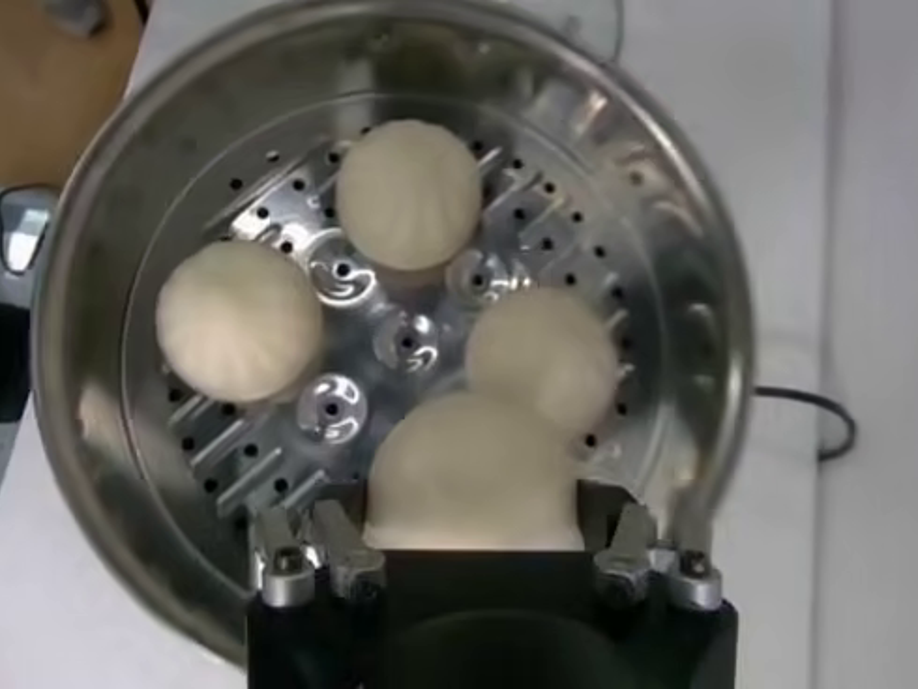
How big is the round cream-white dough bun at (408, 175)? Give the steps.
Real span: about 7.4 cm
Edges: (408, 120), (408, 270)
Apparent span = 270 - 120 = 150 px
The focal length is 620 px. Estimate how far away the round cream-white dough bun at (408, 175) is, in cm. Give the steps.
Depth = focal length * real span / apparent span = 620 * 7.4 / 150 = 30.6 cm
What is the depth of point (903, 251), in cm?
52.2
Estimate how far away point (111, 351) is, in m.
0.287
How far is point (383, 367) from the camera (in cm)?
31.3
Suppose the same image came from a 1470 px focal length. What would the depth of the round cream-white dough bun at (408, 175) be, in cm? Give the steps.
Depth = focal length * real span / apparent span = 1470 * 7.4 / 150 = 72.5 cm
